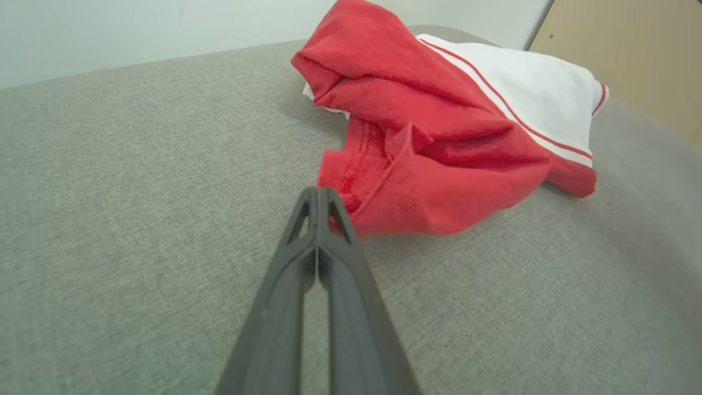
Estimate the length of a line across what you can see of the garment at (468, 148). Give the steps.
True span ≈ 20.3 cm
Endpoints: (314, 102), (593, 186)
Span in pixels = √((593 − 314)² + (186 − 102)²) = 291 px
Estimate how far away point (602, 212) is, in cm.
21.9
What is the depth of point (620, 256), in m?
0.189
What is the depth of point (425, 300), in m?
0.145
